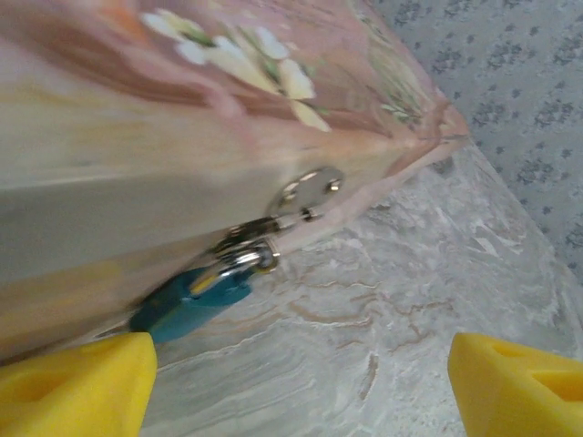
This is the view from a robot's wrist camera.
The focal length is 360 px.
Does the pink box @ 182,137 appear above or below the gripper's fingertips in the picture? The pink box @ 182,137 appears above the gripper's fingertips in the picture.
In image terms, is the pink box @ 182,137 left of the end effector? Yes.
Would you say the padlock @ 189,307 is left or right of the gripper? Left, judging by the image.
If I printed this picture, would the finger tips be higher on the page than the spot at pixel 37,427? Yes.
